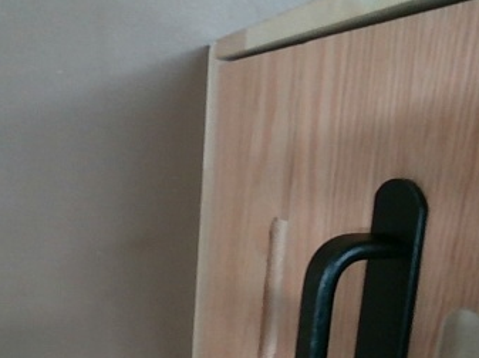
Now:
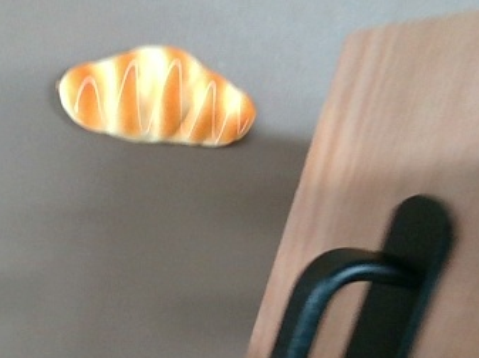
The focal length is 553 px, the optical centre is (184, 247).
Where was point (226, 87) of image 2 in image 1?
out of view
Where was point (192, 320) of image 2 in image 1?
out of view
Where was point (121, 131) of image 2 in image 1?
out of view
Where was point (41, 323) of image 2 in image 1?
out of view
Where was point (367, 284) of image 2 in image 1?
moved
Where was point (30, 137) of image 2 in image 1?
out of view
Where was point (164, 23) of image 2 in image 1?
out of view
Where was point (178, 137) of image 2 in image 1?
out of view
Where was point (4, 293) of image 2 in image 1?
out of view
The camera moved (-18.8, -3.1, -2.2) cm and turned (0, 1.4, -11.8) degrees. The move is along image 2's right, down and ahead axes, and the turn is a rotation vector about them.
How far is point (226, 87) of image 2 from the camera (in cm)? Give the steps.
Same point in image 1: out of view, so can't triangulate
Depth by eye ≈ 37.4 cm
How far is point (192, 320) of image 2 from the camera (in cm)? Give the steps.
Same point in image 1: out of view, so can't triangulate
Depth by eye ≈ 44.4 cm
